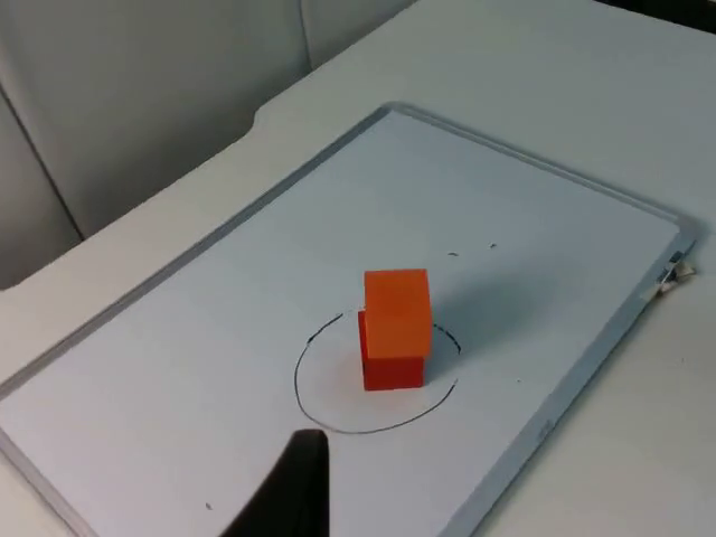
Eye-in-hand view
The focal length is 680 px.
Input: Compute the norm of the vector from the red cube seen at (392, 368) to the orange cube seen at (396, 312).
(a) 3.6 centimetres
(b) 1.0 centimetres
(c) 1.9 centimetres
(d) 6.7 centimetres
Output: d
Input: which one closer to camera, the red cube seen at (392, 368) or the spot at pixel (203, 254)?
(a) the red cube seen at (392, 368)
(b) the spot at pixel (203, 254)
Output: a
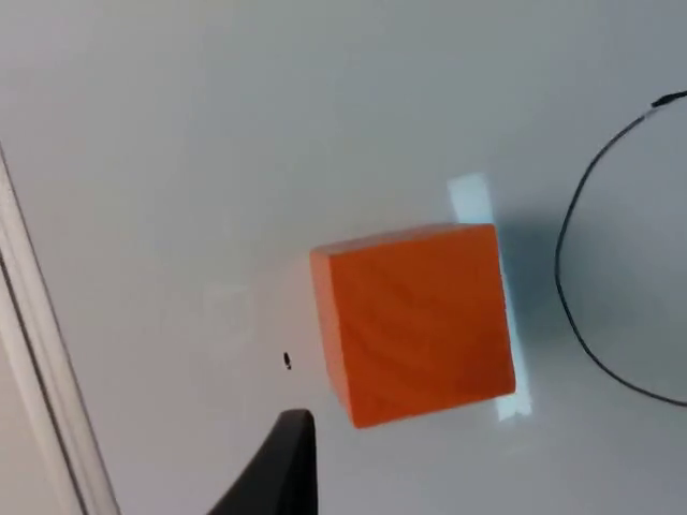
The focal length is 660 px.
Input: Compute the norm of the vector from the hand-drawn black circle seen at (574, 302) to the orange cube seen at (413, 323).
(a) 9.5 centimetres
(b) 5.7 centimetres
Output: a
Input: which one closer to camera, the spot at pixel (72, 174) or the orange cube seen at (413, 323)?
(a) the spot at pixel (72, 174)
(b) the orange cube seen at (413, 323)
Output: b
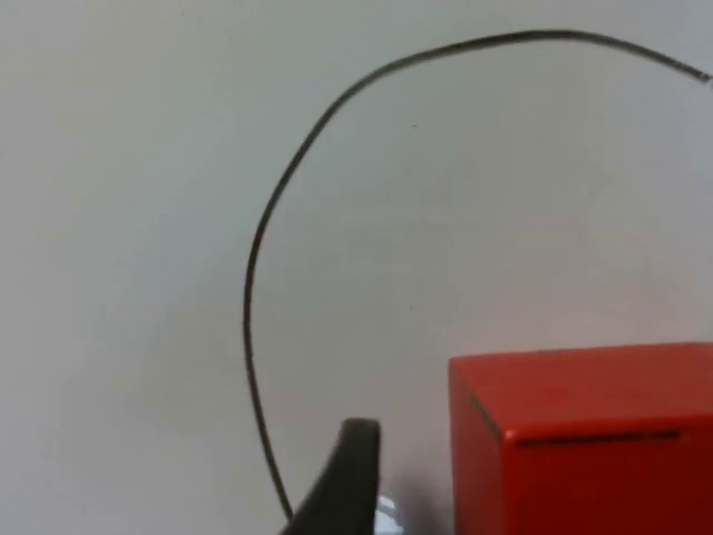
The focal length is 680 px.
Input: Compute the norm of the vector from the spot at pixel (638, 435) to the red cube seen at (584, 440).
Output: 0.6 centimetres
Input: which one closer to camera, the red cube seen at (584, 440) or the spot at pixel (296, 164)?
(a) the spot at pixel (296, 164)
(b) the red cube seen at (584, 440)
Output: b
